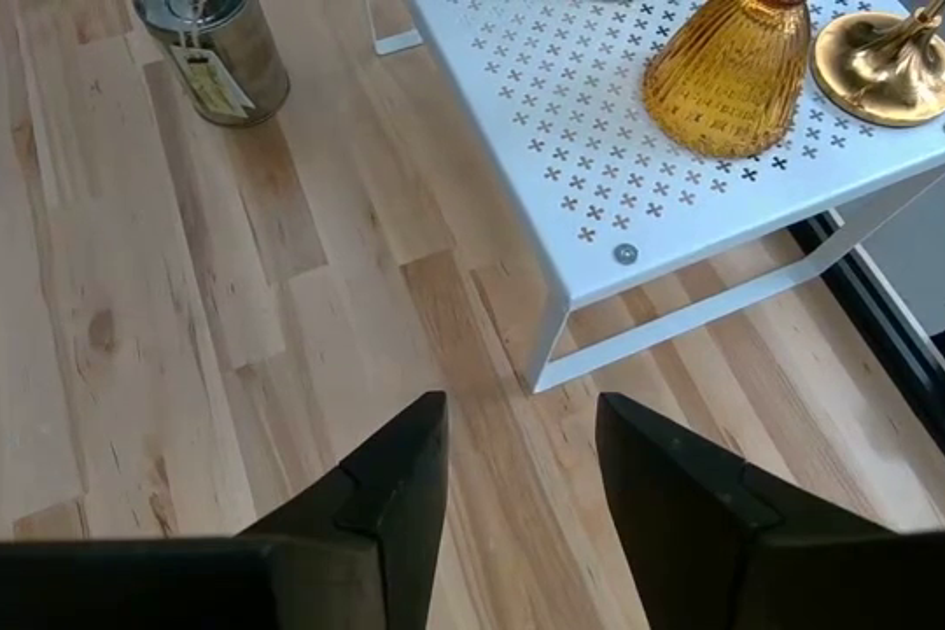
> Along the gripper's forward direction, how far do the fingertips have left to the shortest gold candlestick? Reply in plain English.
About 18.2 centimetres, forward only.
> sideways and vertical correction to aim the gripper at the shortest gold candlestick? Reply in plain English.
Roughly 17.4 centimetres to the right and 7.0 centimetres up.
